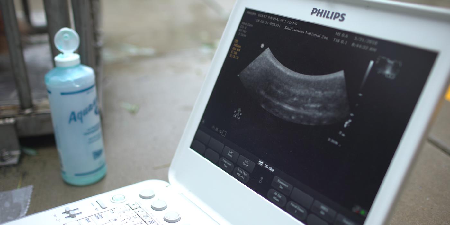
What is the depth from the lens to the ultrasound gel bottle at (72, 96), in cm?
66.4
